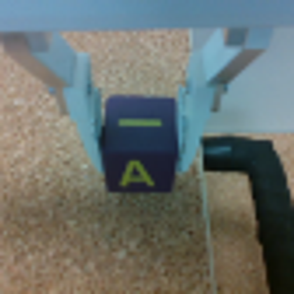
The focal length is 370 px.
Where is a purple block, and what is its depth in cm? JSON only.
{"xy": [141, 141], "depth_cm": 18.2}
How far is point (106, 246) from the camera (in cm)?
19.4
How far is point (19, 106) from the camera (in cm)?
27.1
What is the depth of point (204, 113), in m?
0.159
